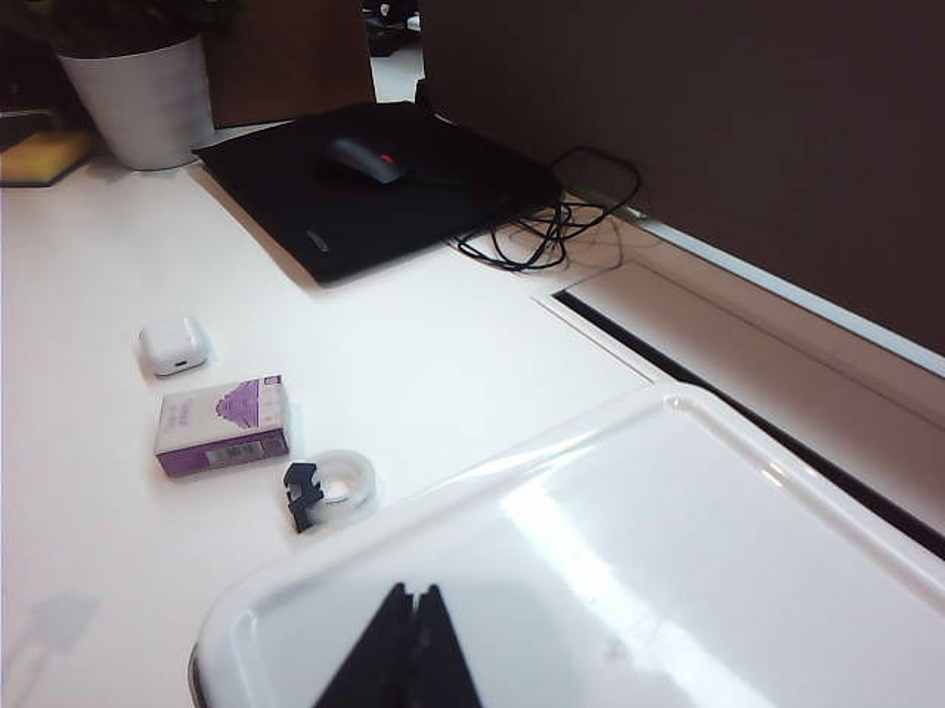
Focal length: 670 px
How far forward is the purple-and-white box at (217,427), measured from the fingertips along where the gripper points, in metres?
In the pointing direction, the distance still to close between the jaws and the purple-and-white box at (217,427) is 0.287 metres.

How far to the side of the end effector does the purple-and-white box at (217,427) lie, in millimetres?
Lining my fingers up with the purple-and-white box at (217,427) takes a sideways move of 171 millimetres to the left.

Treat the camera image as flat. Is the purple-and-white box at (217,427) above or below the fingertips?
In the camera image, the purple-and-white box at (217,427) is above the fingertips.

